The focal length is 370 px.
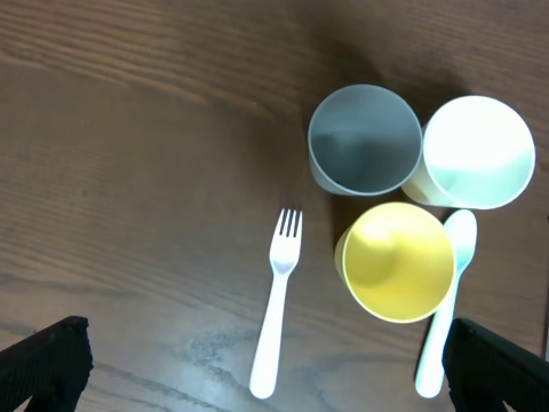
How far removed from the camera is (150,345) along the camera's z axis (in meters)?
0.317

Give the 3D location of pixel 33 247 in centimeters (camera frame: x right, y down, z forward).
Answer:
(-21.5, 3.7, 32.2)

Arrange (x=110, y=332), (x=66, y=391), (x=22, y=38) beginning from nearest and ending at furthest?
1. (x=66, y=391)
2. (x=110, y=332)
3. (x=22, y=38)

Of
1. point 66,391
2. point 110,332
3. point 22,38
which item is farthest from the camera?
point 22,38

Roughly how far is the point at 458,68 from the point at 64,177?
375 mm

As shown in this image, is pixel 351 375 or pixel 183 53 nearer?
pixel 351 375

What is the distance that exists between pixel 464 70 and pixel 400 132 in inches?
5.23

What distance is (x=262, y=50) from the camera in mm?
345

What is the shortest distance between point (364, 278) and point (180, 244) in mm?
162

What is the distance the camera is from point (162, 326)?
1.044 ft

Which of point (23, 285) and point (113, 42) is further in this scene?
point (113, 42)

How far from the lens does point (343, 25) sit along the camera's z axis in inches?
13.72

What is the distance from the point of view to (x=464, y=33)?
0.350 metres

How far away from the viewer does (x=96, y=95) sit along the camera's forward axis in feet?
1.106

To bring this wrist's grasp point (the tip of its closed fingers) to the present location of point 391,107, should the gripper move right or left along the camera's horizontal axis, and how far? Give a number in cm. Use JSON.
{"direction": "right", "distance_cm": 8.6}

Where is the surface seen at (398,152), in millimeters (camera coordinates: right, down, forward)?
(92, -40, 280)

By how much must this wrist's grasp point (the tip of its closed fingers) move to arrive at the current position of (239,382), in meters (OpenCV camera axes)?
(-0.026, 0.117, 0.220)

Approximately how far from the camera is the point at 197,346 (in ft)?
1.042

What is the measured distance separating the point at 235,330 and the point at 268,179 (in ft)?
0.442

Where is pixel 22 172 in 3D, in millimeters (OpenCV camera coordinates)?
(-230, -31, 329)

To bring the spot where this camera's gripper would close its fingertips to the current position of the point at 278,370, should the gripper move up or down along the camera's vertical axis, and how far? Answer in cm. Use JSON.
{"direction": "down", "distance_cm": 10.7}

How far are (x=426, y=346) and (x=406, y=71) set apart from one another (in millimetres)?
245

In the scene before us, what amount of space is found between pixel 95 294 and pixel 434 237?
28.0 cm

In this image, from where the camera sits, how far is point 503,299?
32.7 cm

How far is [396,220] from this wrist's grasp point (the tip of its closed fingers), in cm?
20.9

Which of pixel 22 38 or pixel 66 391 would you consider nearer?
pixel 66 391

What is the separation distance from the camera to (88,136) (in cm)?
33.3
